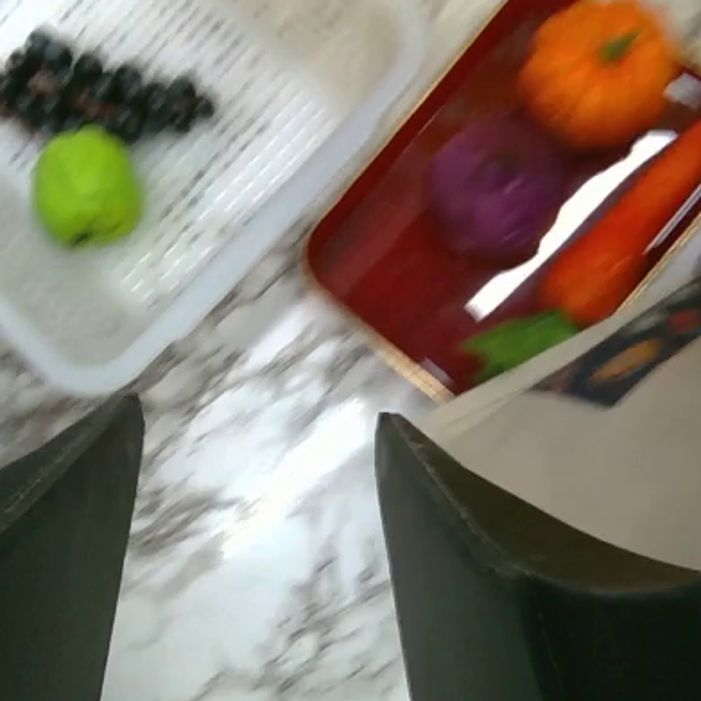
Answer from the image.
> In the actual world, the marble tabletop near (239, 441) is how far from the green apple near (85, 187)?
That's roughly 178 mm.
> Who's closer to the camera, the green apple near (85, 187) or the white slatted plastic tray near (239, 29)?
The green apple sits closer.
> How wide does the hand have to open to take the green apple near (85, 187)?
roughly 63 mm
> Depth of the marble tabletop near (239, 441) from the viewer?
That's 439 mm.
